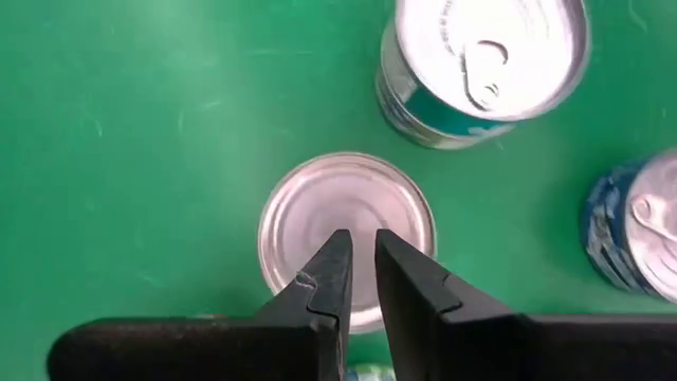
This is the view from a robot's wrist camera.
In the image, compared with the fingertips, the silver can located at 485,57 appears higher.
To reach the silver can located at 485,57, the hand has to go right.
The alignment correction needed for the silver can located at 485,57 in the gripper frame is 5.3 cm right and 5.6 cm up.
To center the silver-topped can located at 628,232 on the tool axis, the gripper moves 14.1 cm right and 2.8 cm down.
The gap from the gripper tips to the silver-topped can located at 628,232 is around 15.6 cm.
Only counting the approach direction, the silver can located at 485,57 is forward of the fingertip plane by 6.3 cm.
